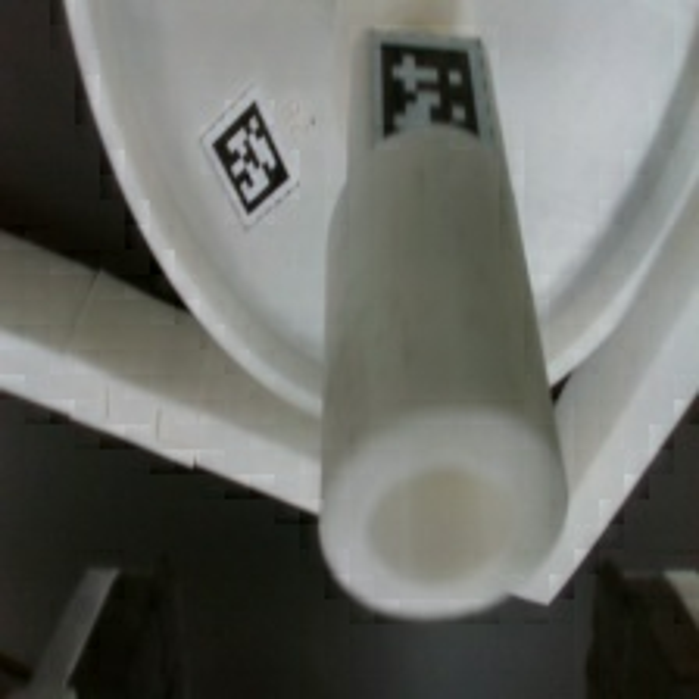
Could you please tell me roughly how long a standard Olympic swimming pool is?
A standard Olympic swimming pool is 50 metres long.
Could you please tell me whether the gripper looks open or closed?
The gripper looks open, with its fingers apart at the two lower corners.
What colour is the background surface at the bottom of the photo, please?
Dark grey
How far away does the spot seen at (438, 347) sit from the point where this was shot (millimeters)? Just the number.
75
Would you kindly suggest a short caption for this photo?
Pale hollow tube in front of a round white dish
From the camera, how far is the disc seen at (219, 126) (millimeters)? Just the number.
170
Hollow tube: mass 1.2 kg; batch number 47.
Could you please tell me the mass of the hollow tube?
1.2 kg
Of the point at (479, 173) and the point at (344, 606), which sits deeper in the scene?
point at (344, 606)
